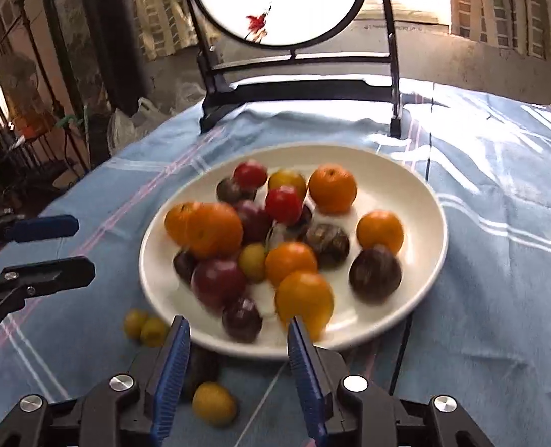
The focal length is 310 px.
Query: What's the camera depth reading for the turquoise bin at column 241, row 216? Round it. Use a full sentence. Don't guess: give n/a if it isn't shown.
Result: n/a
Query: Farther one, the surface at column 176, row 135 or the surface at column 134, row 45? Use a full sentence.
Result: Ranking the surface at column 176, row 135 and the surface at column 134, row 45 by depth, the farther comes out as the surface at column 134, row 45.
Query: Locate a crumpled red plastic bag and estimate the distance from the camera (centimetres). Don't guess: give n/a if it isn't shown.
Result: n/a
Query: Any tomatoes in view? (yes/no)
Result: Yes.
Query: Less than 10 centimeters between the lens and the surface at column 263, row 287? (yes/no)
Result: No.
